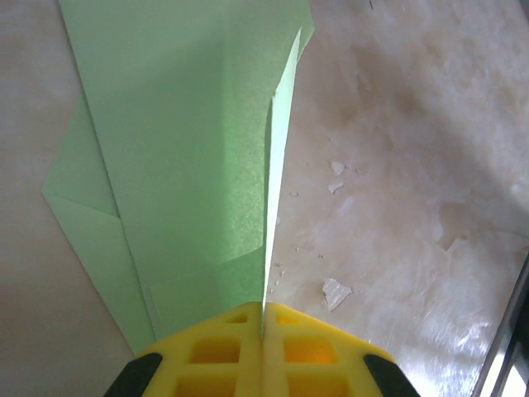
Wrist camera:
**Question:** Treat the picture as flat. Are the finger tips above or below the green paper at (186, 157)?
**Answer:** below

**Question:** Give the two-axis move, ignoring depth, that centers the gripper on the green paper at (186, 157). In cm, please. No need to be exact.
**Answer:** left: 3 centimetres / up: 4 centimetres

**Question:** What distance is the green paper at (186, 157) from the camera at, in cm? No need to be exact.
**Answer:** 11 centimetres

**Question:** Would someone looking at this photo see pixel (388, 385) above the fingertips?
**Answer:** no

